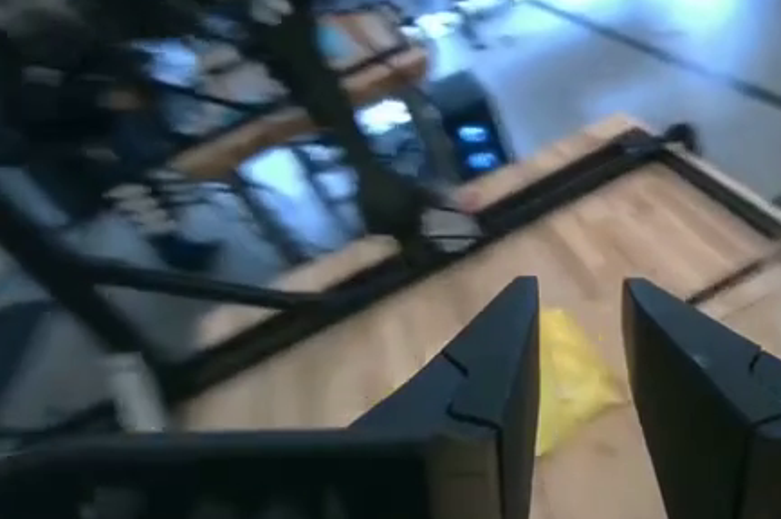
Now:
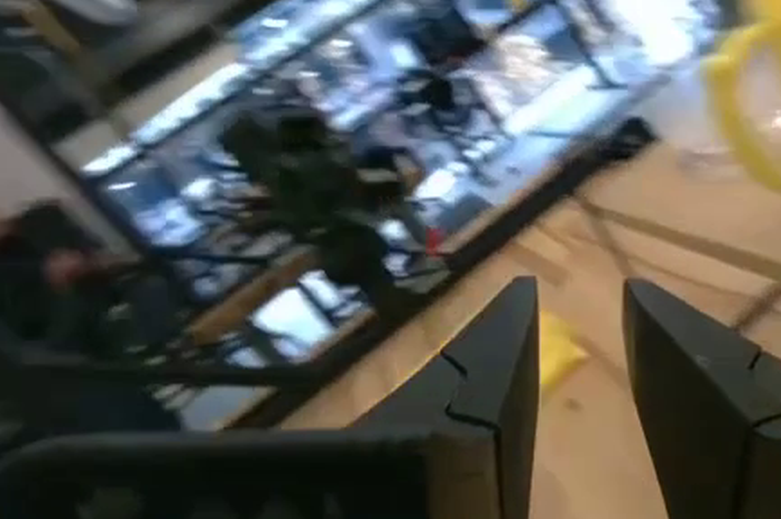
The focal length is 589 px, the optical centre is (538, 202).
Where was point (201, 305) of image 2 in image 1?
[181, 139]
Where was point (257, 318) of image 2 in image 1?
[246, 168]
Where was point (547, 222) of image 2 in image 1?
[583, 213]
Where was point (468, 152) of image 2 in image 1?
[462, 3]
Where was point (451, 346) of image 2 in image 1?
on the gripper
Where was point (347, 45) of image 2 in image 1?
out of view
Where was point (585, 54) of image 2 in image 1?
out of view
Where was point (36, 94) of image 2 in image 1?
out of view
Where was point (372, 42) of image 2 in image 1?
out of view
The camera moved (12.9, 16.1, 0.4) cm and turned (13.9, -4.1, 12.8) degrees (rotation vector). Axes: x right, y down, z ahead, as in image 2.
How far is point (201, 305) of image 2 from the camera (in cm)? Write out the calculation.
Same point in image 1: (181, 139)
Lens distortion: small
Corrected for the turn = (181, 139) rotated by (-13.9, 4.1, -12.8) degrees = (241, 356)
Disparity in y = 356 - 305 = 51 px
Pixels from centre = 356 - 202 = 154 px
Depth = (focal length * move down - pixels from centre * move ahead) / disparity = (589 * 16.1 - 154 * 0.4) / 51 = (9482.9 - 61.6) / 51 = 9421.3 / 51 = 184.7 cm
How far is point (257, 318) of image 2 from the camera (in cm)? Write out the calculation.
Same point in image 1: (246, 168)
Lens distortion: small
Corrected for the turn = (246, 168) rotated by (-13.9, 4.1, -12.8) degrees = (305, 371)
Disparity in y = 371 - 318 = 53 px
Pixels from centre = 371 - 202 = 169 px
Depth = (focal length * move down - pixels from centre * move ahead) / disparity = (589 * 16.1 - 169 * 0.4) / 53 = (9482.9 - 67.6) / 53 = 9415.3 / 53 = 177.6 cm
